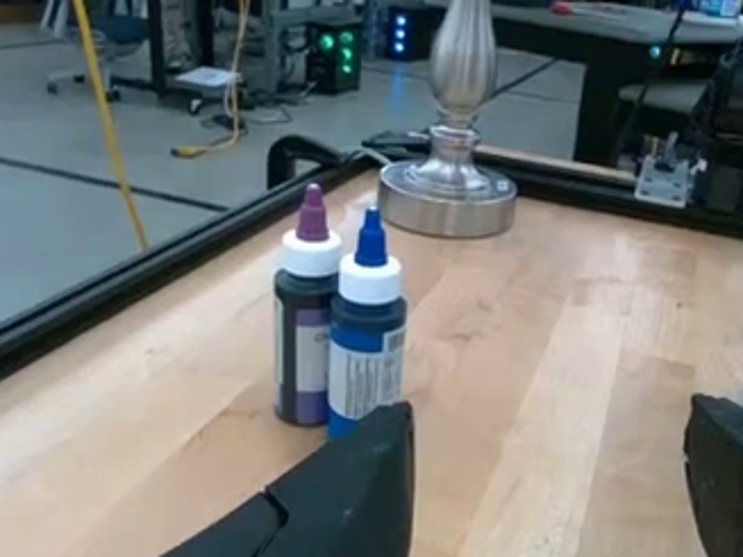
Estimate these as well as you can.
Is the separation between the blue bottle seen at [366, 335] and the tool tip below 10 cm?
No.
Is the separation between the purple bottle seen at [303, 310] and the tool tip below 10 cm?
No.
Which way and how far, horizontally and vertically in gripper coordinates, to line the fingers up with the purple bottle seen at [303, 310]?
9.1 cm to the left, then 7.1 cm down.
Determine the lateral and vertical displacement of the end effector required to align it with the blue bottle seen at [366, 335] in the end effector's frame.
5.9 cm to the left, then 7.5 cm down.
